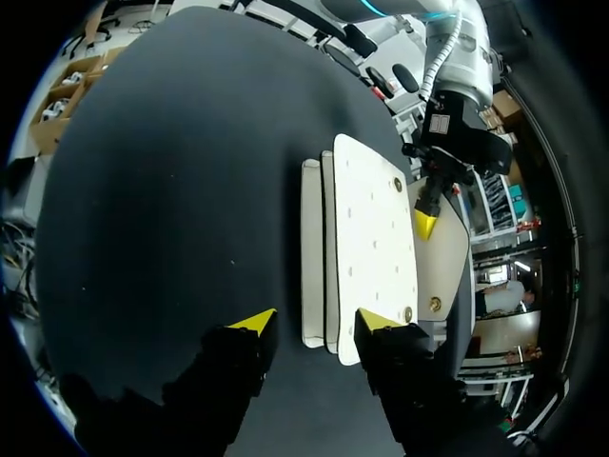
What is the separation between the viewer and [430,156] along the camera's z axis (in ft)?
0.62

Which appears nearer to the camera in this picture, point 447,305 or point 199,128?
point 199,128

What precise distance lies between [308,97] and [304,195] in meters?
0.22

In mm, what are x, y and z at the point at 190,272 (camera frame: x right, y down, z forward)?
(-95, 27, 130)

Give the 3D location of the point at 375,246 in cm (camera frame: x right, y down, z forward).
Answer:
(5.2, 0.8, 17.2)

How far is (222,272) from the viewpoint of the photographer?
0.485ft

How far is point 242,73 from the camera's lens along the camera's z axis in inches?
7.67

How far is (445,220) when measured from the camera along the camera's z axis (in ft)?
0.69

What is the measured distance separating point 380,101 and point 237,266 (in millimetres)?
678

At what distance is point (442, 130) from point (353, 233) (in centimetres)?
16.4

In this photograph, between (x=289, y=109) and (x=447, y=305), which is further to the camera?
(x=289, y=109)

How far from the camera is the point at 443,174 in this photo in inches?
7.83

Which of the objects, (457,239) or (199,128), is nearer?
(199,128)

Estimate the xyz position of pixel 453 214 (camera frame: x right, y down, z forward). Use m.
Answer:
(0.164, -0.026, 0.200)

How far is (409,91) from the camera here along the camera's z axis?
1207 millimetres

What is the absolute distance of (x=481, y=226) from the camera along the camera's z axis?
112.53 inches

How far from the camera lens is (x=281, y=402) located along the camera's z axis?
14.7 centimetres

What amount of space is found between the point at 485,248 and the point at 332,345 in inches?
129.59

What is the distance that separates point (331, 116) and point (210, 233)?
28.4 cm

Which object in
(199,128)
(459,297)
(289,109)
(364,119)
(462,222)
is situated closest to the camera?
(199,128)

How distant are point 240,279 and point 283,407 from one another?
13.9 cm

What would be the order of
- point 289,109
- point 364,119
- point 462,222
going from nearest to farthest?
point 462,222 < point 289,109 < point 364,119

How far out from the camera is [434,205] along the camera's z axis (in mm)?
212
